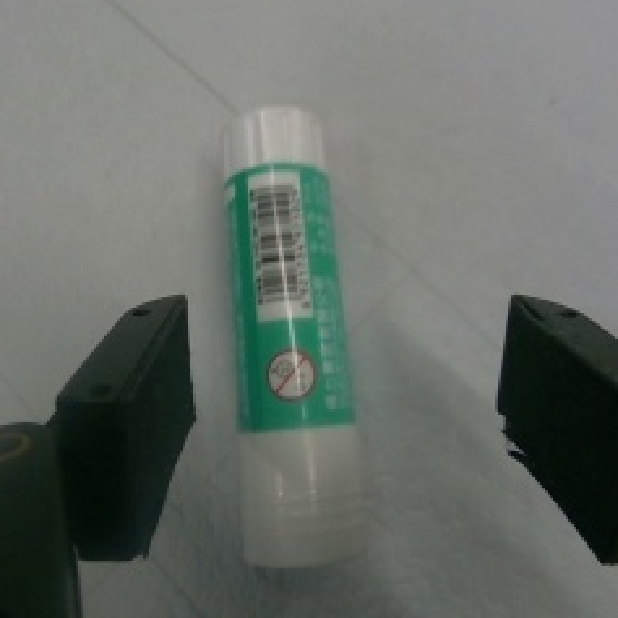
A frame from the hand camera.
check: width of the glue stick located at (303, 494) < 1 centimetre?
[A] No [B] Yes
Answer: A
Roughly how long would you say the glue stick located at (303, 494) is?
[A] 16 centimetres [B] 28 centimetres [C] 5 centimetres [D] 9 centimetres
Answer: D
